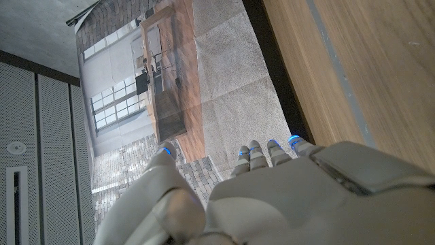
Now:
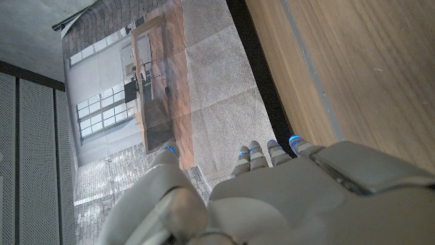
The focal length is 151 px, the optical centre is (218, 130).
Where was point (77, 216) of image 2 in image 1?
[95, 203]
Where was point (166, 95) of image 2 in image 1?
[177, 86]
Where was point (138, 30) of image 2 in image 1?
[148, 21]
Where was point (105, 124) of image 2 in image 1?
[118, 116]
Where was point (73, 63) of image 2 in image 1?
[86, 57]
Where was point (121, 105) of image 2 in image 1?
[133, 97]
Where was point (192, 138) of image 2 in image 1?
[203, 129]
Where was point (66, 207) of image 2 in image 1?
[84, 195]
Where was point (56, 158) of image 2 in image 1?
[74, 149]
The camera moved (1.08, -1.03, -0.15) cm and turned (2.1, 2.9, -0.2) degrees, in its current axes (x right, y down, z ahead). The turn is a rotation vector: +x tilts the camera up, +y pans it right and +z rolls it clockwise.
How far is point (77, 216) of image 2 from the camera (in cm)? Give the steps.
Same point in image 1: (95, 203)
Lens distortion: small, but non-square pixels can throw off triangulation
Depth ≈ 57.6 cm
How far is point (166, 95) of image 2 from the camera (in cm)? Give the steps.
Same point in image 1: (177, 86)
Lens distortion: small, but non-square pixels can throw off triangulation
Depth ≈ 55.4 cm
